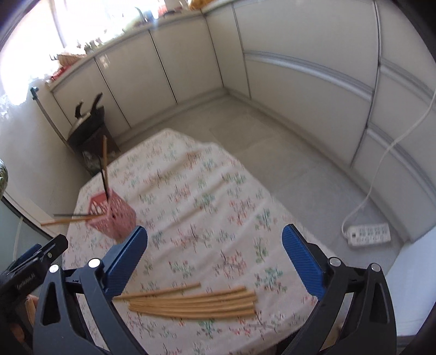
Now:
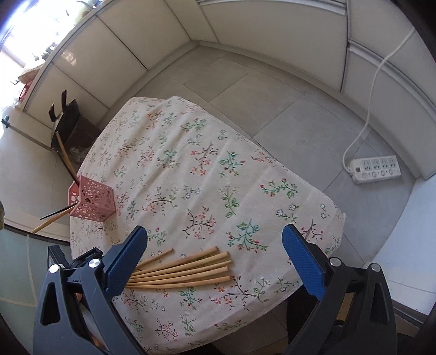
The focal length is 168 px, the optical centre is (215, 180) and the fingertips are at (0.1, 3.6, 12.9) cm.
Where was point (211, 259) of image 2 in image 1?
[237, 295]
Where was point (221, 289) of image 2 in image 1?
[242, 321]
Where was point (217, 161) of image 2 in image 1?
[253, 215]
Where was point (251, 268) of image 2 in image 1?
[271, 305]
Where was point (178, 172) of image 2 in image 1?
[215, 217]
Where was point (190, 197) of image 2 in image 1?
[224, 241]
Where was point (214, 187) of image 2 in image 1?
[248, 236]
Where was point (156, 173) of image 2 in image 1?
[191, 212]
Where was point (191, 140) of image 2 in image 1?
[230, 191]
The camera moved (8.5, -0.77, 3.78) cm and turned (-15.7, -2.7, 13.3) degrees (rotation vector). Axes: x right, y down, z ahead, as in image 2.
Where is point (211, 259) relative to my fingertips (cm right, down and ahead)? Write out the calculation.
Same point in image 1: (237, 295)
Lens distortion: too large to triangulate
Depth ≈ 21.2 cm
Right of the camera ≈ -0.6 cm
Down from the camera ≈ 10.8 cm
Offset = (right, down, depth) - fingertips = (-0.6, 10.8, 21.2) - (0.1, 3.6, 12.9) = (-0.7, 7.2, 8.3) cm
Would closing now pinch that exact spot? no
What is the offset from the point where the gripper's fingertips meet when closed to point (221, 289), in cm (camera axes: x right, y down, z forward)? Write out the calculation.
Same point in image 1: (242, 321)
Lens distortion: too large to triangulate
Depth ≈ 19.6 cm
Right of the camera ≈ 0.9 cm
Down from the camera ≈ 14.9 cm
Offset = (right, down, depth) - fingertips = (0.9, 14.9, 19.6) - (0.1, 3.6, 12.9) = (0.8, 11.3, 6.7) cm
Would closing now pinch that exact spot? no
